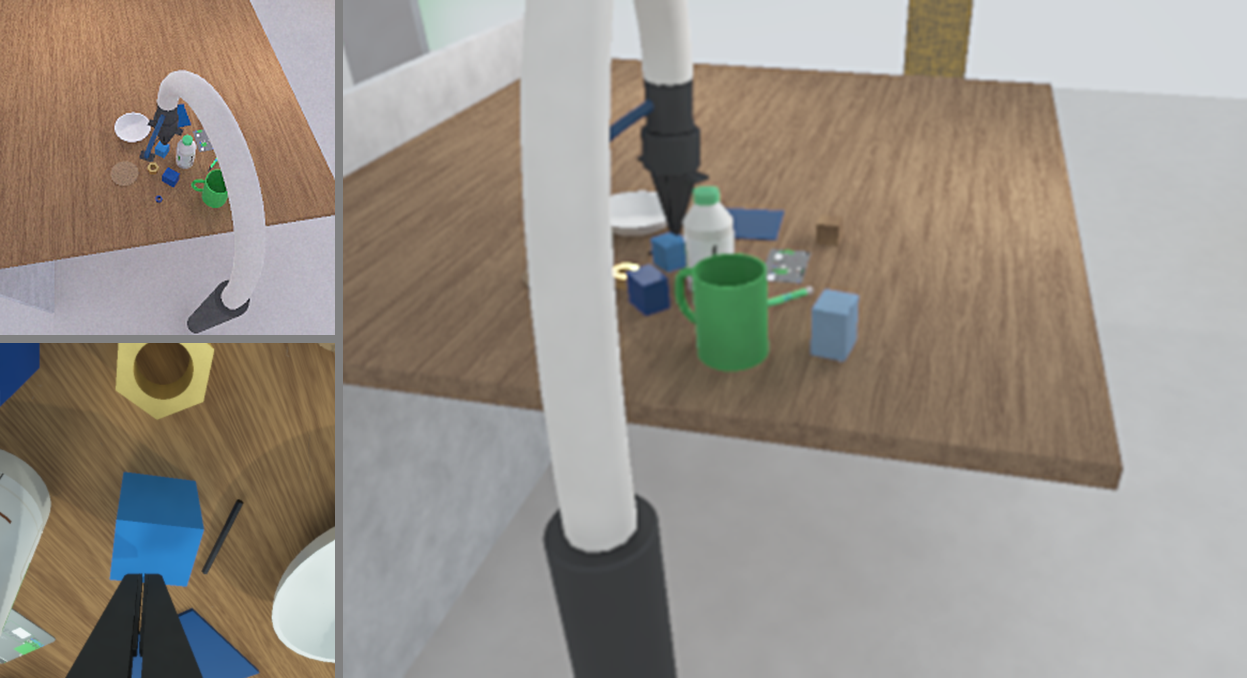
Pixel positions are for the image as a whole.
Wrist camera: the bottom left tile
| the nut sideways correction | 1.2 cm to the right |
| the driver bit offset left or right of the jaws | 3.9 cm to the right |
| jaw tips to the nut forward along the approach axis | 3.2 cm |
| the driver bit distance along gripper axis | 3.9 cm |
